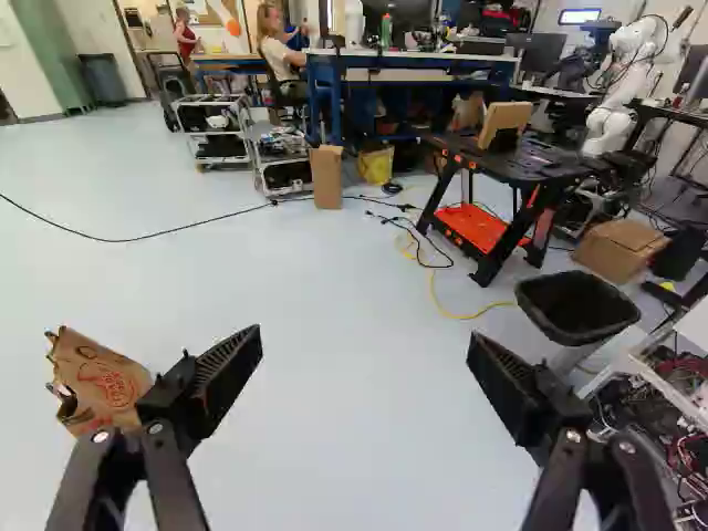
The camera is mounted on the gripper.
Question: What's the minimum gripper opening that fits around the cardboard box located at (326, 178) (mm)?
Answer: 236 millimeters

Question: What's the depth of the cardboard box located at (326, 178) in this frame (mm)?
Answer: 2156 millimeters

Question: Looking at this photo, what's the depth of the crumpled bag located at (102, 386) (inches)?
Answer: 32.6 inches

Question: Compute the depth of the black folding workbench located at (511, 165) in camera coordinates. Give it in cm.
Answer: 130.4 centimeters

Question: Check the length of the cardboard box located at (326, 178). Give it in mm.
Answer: 491 millimeters

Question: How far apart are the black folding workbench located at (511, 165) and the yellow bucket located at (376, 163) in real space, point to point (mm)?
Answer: 1507 millimeters

